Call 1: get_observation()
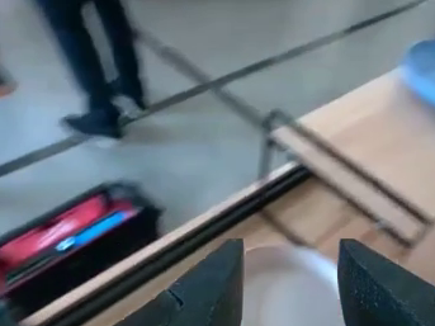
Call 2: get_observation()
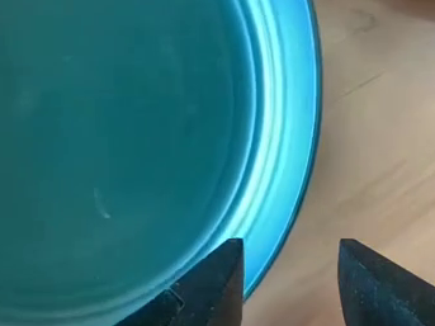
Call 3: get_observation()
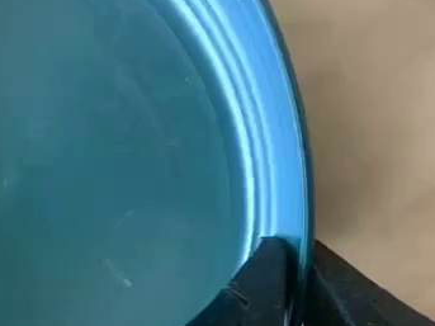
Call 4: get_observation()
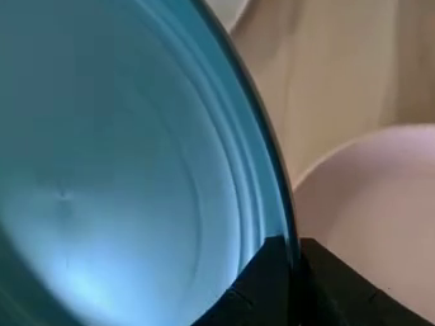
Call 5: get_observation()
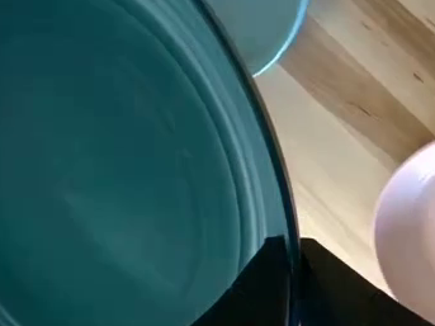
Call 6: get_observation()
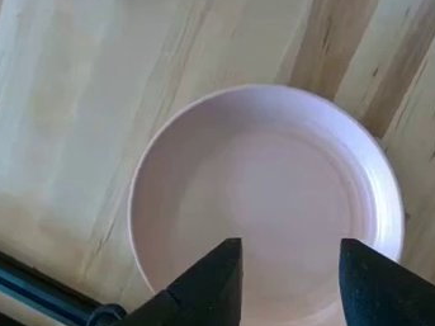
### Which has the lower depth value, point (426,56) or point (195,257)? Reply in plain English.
Point (426,56) is closer.

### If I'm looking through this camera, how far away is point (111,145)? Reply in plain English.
339 millimeters, roughly.

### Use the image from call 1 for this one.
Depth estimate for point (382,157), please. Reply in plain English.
It's about 449 millimeters away.

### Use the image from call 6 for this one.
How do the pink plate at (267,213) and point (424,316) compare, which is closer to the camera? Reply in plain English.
Going with point (424,316).

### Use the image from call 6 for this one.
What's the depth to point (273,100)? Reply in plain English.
285 millimeters.

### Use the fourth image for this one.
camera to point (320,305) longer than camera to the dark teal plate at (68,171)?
no

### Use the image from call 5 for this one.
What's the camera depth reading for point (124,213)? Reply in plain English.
Its depth is about 147 millimeters.

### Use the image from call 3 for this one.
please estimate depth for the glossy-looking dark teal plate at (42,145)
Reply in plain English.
About 126 millimeters.

